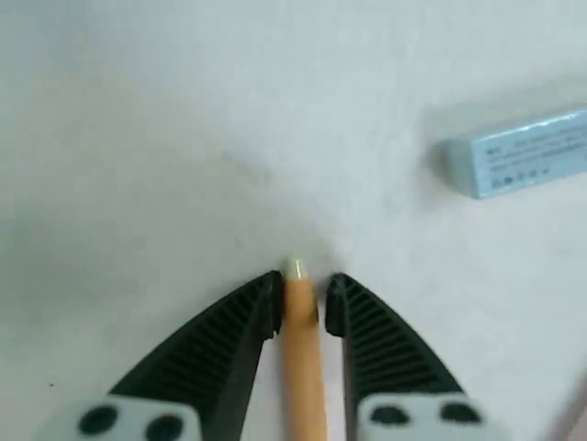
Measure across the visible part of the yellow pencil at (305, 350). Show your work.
Actual size ≈ 1.3 cm
Opposite edges: (281, 352), (320, 349)
Size in the image = sqrt((320 - 281)^2 + (352 - 349)^2) = 39 px
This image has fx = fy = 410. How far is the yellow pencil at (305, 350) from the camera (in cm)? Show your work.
Distance from the camera = focal length * actual size / size in the image = 410 * 1.3 / 39 = 13.7 cm
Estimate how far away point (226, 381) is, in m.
0.088
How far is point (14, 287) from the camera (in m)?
0.131
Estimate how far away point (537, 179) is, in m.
0.114
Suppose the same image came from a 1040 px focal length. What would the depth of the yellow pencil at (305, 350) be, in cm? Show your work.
Distance from the camera = focal length * actual size / size in the image = 1040 * 1.3 / 39 = 34.7 cm
